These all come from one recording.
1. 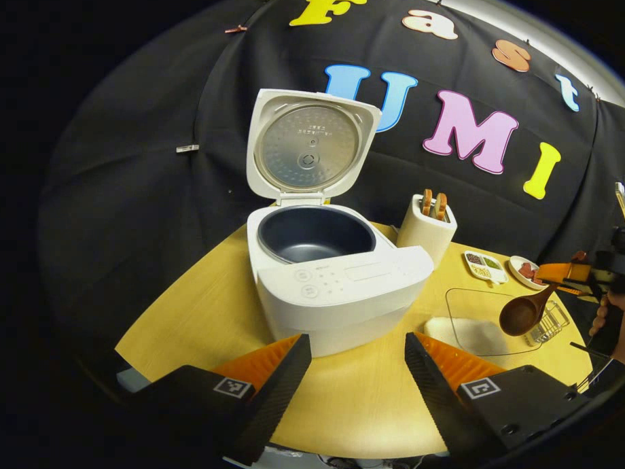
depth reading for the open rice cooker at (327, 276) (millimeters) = 225
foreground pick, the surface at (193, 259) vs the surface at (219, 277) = surface at (219, 277)
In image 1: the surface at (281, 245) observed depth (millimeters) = 461
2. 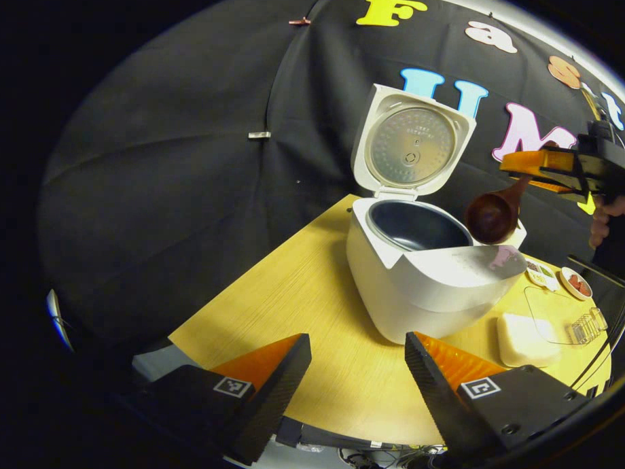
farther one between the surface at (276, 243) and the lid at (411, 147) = surface at (276, 243)
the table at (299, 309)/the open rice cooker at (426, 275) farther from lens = table
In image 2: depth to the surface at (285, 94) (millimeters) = 716
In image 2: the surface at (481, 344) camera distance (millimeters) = 261
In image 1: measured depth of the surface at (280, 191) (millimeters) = 448
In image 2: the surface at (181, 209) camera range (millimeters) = 634
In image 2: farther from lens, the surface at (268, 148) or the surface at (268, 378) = surface at (268, 148)
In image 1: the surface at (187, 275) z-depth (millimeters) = 442
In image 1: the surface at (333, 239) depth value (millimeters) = 484
